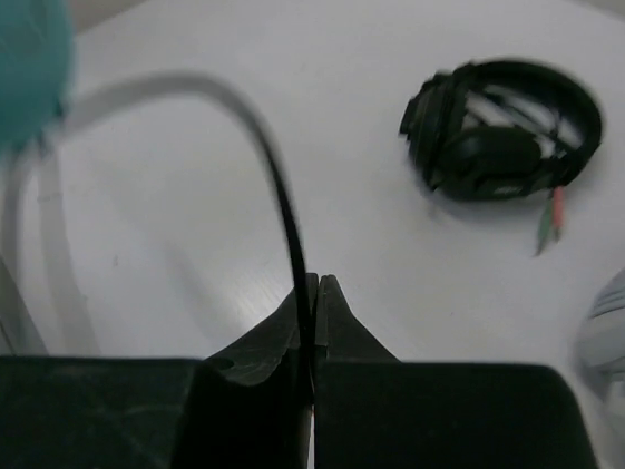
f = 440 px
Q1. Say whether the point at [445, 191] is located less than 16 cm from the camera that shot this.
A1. Nope.

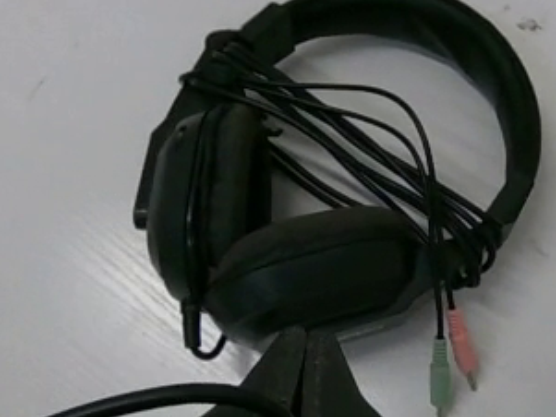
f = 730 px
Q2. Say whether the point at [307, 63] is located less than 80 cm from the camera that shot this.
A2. Yep.

